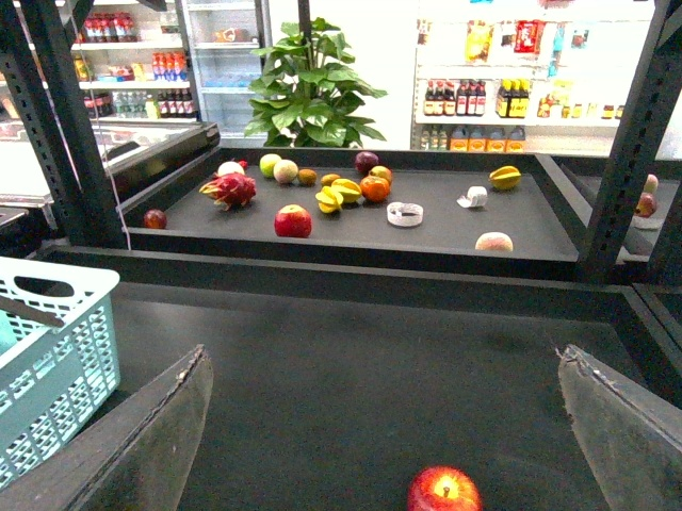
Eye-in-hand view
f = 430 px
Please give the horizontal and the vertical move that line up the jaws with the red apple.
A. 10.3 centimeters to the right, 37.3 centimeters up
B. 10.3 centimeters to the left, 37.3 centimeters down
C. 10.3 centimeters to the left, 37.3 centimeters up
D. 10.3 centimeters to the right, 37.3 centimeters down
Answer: D
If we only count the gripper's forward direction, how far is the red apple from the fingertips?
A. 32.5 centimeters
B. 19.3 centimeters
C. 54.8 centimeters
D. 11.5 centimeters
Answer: B
